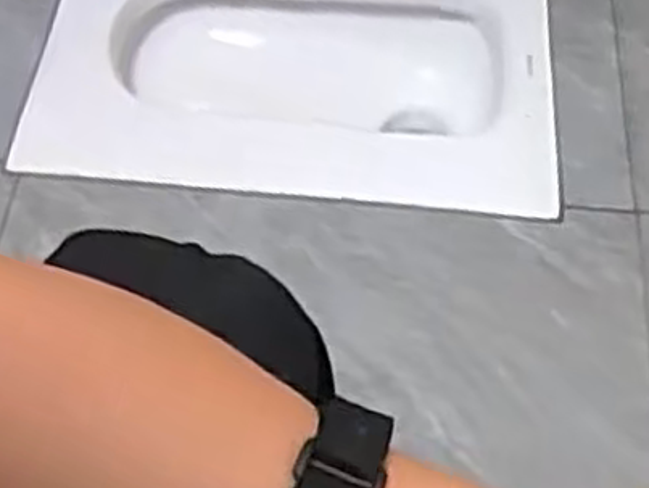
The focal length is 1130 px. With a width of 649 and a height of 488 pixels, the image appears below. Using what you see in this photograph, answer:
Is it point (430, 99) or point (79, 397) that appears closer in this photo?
point (79, 397)

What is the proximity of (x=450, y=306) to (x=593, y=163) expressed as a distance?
24.0 centimetres

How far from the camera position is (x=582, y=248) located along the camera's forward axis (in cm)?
107.3

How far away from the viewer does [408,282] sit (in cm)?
104.0

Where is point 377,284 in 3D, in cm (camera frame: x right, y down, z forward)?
(4.9, 3.7, 104.6)

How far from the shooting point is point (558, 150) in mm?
1138

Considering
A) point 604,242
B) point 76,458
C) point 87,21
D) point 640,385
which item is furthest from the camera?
point 87,21

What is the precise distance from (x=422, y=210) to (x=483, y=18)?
11.74 inches

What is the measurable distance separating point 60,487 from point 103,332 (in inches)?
1.90

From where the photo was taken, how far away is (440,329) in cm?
102.2

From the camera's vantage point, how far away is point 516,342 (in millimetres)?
1005

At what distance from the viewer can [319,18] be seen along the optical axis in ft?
4.292

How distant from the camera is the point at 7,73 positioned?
4.020ft

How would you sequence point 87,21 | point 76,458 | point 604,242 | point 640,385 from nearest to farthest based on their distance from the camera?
point 76,458, point 640,385, point 604,242, point 87,21

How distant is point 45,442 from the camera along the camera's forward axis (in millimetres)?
337

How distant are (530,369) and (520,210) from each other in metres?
0.172

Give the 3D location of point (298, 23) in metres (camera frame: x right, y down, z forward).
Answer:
(-0.030, -0.259, 1.313)

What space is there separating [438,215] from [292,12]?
14.38 inches

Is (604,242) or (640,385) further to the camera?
(604,242)

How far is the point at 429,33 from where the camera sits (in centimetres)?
129.3

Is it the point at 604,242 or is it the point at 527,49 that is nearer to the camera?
the point at 604,242

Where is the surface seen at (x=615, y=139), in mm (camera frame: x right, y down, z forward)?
(298, -107, 1148)

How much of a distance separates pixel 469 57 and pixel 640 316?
0.382 m
